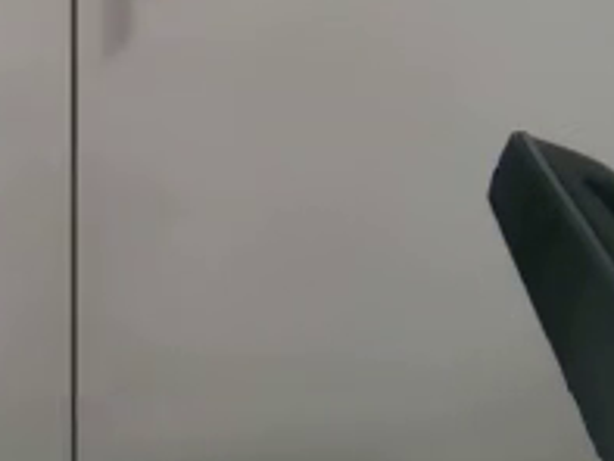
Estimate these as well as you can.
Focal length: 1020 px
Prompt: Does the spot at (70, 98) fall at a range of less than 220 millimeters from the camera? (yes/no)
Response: No.

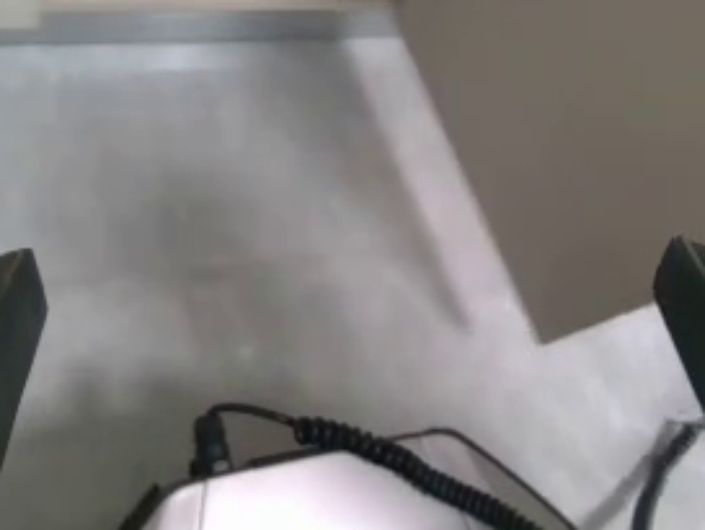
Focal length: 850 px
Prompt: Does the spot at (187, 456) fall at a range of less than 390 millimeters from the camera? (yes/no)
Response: No.

